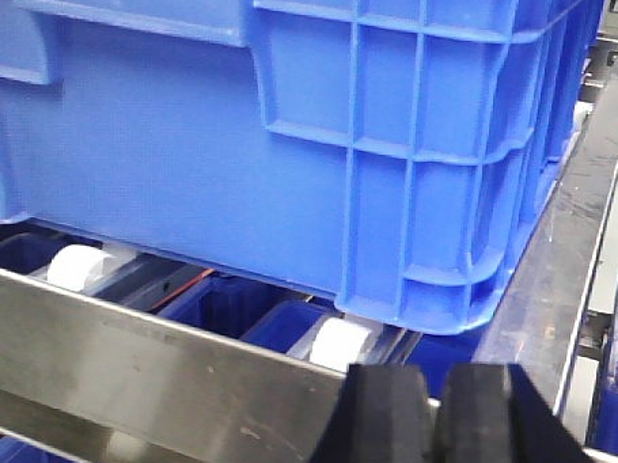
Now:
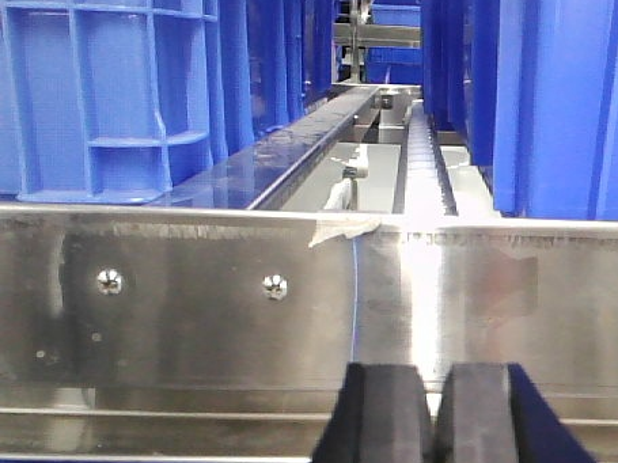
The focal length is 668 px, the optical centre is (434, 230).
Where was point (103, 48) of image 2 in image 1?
[430, 189]
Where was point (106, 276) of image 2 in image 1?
hidden
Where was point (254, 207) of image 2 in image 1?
[550, 398]
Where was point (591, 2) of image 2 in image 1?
out of view
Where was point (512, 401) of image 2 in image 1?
on the gripper
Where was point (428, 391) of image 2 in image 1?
out of view
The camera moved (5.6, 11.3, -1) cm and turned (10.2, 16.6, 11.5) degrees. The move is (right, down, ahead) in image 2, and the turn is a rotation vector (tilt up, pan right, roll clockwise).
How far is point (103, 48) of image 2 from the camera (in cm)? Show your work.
In image 1: (430, 189)
Lens distortion: small
With the camera's turn undone = (430, 189) rotated by (-10.2, -16.6, -11.5) degrees = (234, 331)
Shift in y = 331 - 48 = 283 px
Pixels from centre = 331 - 230 = 101 px
Depth = (focal length * move down - pixels from centre * move ahead) / shift = (668 * 11.3 - 101 * (-1)) / 283 = (7548.4 - (-101)) / 283 = 7649.4 / 283 = 27.0 cm
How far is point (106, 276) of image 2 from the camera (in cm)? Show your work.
In image 1: hidden, so can't triangulate
Depth ≈ 24.4 cm
